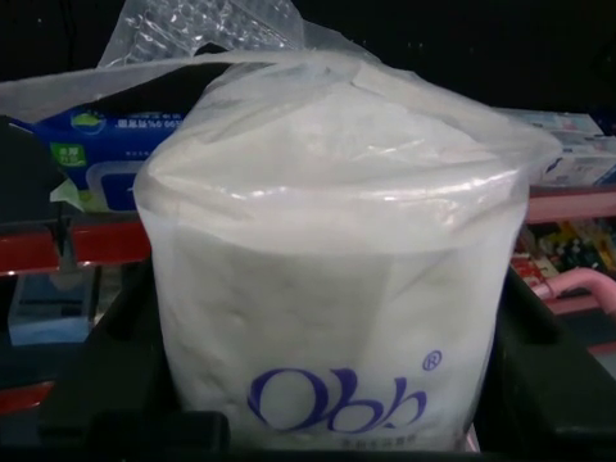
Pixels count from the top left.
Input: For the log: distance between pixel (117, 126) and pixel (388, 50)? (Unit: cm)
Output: approx. 49.1cm
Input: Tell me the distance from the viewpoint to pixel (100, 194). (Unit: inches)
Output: approx. 12.7in
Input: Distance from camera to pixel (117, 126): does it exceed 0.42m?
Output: no
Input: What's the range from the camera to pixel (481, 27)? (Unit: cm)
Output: approx. 67.9cm
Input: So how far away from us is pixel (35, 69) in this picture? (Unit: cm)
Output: approx. 45.9cm
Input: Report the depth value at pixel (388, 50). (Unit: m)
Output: approx. 0.655m
